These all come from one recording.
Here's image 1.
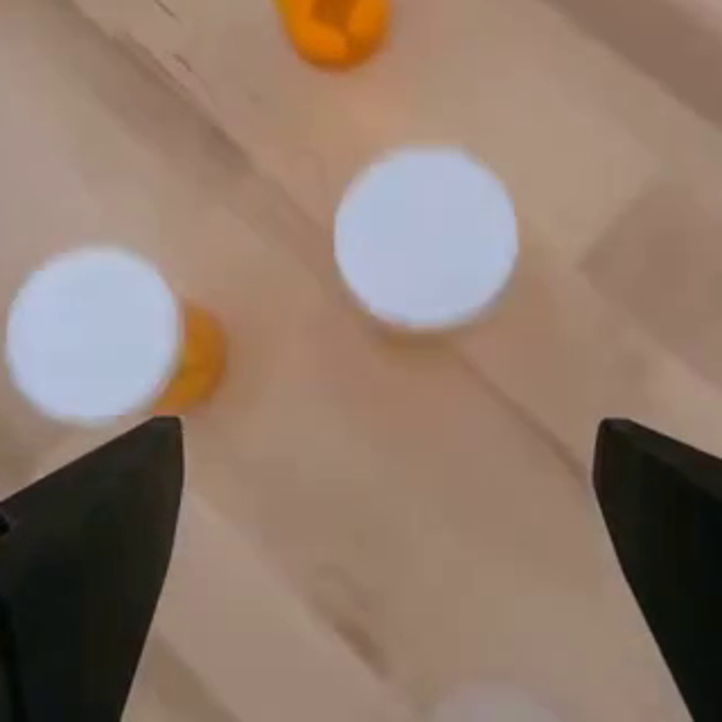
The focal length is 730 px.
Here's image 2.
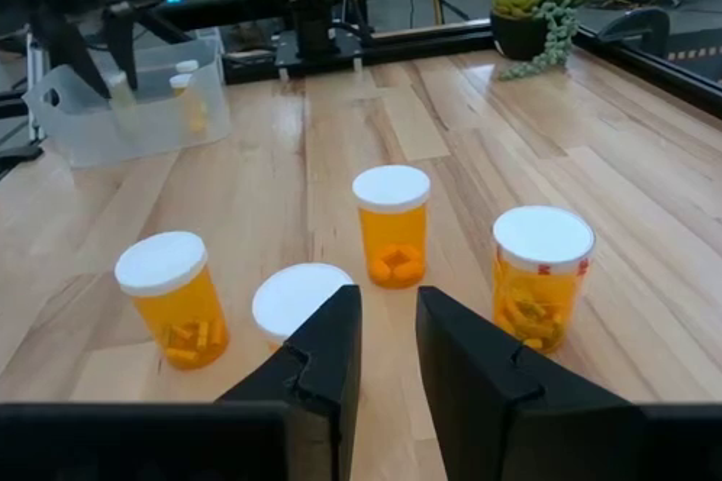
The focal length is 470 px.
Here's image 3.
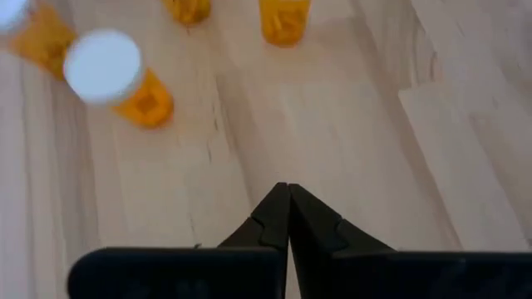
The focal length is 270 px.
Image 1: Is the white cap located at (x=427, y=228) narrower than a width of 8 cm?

yes

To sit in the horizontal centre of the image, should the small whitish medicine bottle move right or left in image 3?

right

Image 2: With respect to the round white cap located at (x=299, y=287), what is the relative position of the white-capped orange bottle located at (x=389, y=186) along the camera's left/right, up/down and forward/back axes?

right: 5 cm, then up: 5 cm, then forward: 7 cm

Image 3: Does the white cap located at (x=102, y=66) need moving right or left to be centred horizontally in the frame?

right

